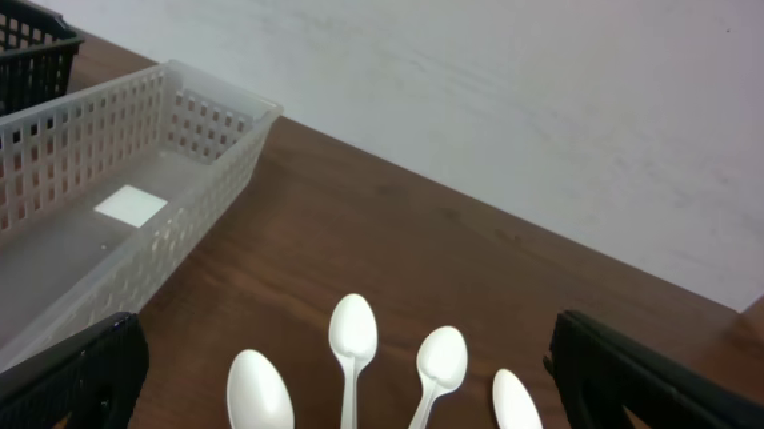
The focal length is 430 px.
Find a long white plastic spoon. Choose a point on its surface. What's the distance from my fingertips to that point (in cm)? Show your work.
Where the fingertips would meet: at (339, 348), depth ≈ 9.5 cm
Long white plastic spoon: at (256, 392), depth ≈ 25.5 cm
Forward = object depth - fingertip depth = 25.5 - 9.5 = 16.0 cm
Right of the fingertips ≈ -4.9 cm
Down from the fingertips ≈ 8.5 cm
Total distance = sqrt(forward^2 + right^2 + down^2) = sqrt(16.0^2 + (-4.9)^2 + 8.5^2) = 18.8 cm
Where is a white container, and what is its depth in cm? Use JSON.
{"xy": [34, 265], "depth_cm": 28.2}
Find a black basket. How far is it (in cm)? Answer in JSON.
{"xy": [26, 49], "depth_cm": 34.2}
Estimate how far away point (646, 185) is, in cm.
57.7
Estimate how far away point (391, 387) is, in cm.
30.4
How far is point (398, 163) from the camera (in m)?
0.632
